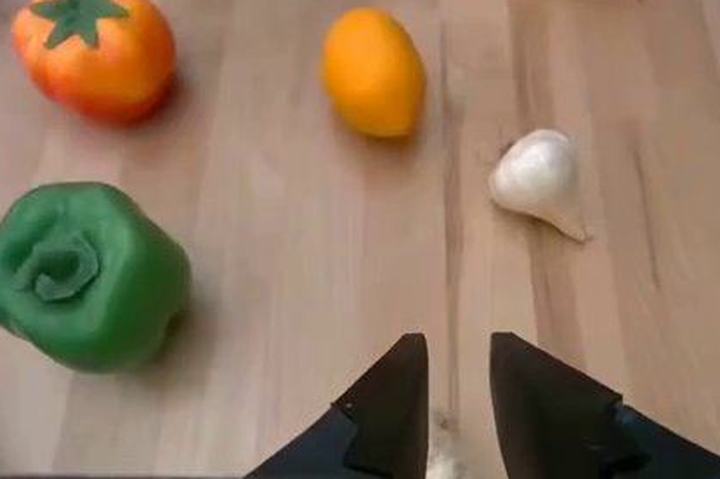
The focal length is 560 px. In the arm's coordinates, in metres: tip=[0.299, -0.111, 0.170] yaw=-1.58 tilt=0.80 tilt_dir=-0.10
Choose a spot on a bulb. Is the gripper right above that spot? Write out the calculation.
Bulb: pixel (445, 471)
Spot straight below the gripper: (391, 468)
Gap right in the image ~ 0.024 m
Gap up in the image ~ -0.002 m
Image right, in the arm's axes = (cos(yaw), sin(yaw)) = (cos(-1.58), sin(-1.58)) = (-0.009, -1.000)
Image up, in the arm's axes = (-sin(yaw), cos(yaw)) = (1.000, -0.009)
Move = gap right * image right + gap up * image up = 0.024 * (-0.009, -1.000) + (-0.002) * (1.000, -0.009) = (-0.002, -0.024) m
New position = tip + move = (0.299, -0.111) + (-0.002, -0.024) = (0.297, -0.135) m
Distance to move = sqrt((-0.002)**2 + (-0.024)**2) = 0.024 m
Lined up (within 0.02 m)? 0.024 >= 0.02, so no
